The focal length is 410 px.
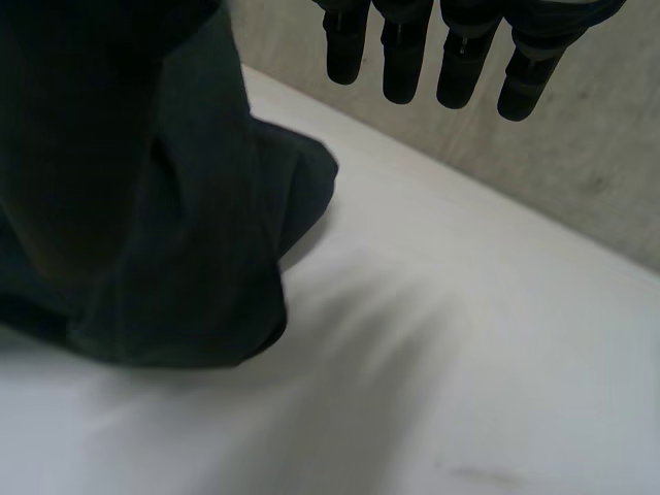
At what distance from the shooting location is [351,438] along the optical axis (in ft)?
0.623

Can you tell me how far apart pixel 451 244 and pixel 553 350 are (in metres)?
0.135

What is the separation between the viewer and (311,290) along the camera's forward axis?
274 millimetres

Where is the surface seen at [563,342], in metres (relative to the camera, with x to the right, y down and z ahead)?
(0.185, 0.077, 0.315)

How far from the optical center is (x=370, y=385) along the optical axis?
0.723 feet

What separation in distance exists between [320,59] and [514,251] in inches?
20.83

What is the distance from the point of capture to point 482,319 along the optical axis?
1.007ft

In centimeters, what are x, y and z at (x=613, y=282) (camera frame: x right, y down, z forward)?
(33.3, 4.4, 46.7)

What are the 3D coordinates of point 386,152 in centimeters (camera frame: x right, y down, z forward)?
(9.3, -14.3, 63.2)

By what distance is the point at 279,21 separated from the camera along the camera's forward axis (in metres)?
0.797

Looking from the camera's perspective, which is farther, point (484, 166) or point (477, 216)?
point (484, 166)

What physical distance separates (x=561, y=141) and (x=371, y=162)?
0.276 metres

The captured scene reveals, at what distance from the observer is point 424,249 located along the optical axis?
14.75 inches

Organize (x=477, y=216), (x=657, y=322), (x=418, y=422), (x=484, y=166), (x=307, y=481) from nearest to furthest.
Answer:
(x=307, y=481) < (x=418, y=422) < (x=657, y=322) < (x=477, y=216) < (x=484, y=166)

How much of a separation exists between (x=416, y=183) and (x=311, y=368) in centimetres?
37.7

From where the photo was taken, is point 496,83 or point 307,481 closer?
point 307,481

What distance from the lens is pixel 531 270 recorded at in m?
0.413

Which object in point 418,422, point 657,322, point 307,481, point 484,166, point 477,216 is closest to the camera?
point 307,481

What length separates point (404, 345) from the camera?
25.6 centimetres

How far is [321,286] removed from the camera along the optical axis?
282mm

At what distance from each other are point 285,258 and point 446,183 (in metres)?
0.369

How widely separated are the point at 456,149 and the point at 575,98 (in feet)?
0.580
